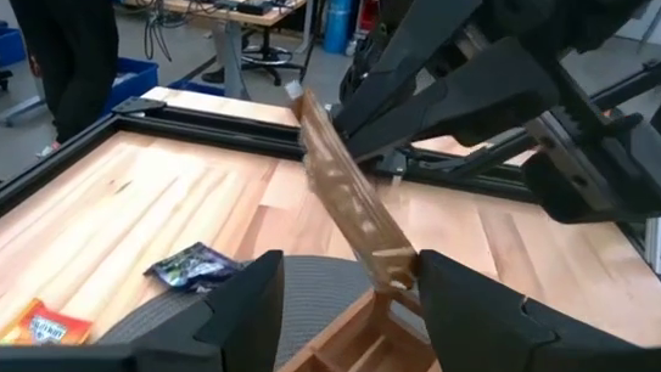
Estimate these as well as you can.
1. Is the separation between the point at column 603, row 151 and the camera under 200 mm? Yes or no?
Yes
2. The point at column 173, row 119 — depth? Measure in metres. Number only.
0.616
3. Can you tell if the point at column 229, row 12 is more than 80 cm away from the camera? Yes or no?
Yes
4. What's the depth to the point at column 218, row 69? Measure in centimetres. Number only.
312.6
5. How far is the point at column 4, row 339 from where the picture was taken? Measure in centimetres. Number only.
28.0
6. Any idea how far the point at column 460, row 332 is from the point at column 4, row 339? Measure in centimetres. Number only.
34.8
